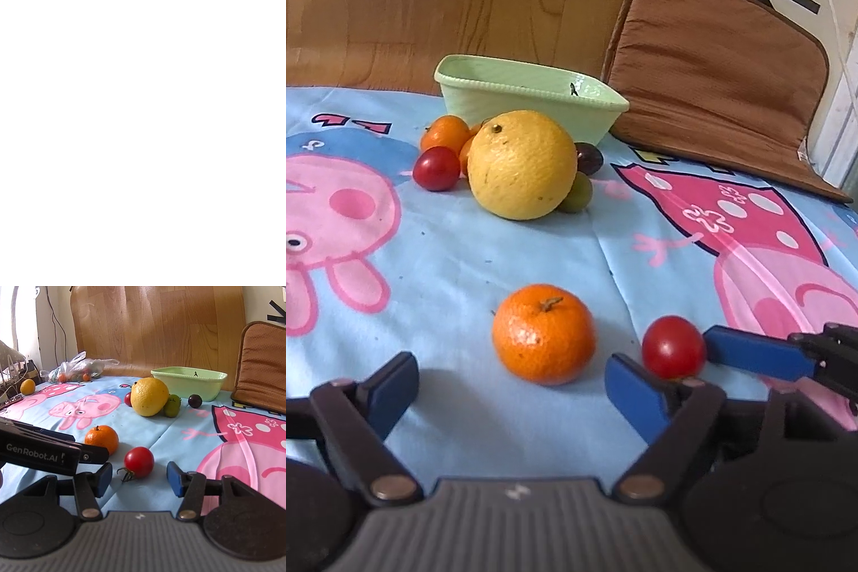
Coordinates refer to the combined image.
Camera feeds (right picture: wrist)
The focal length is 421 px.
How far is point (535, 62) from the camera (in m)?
0.490
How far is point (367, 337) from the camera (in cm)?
16.4
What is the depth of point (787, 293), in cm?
23.7
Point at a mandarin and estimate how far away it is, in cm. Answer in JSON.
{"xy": [544, 333], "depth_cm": 14.7}
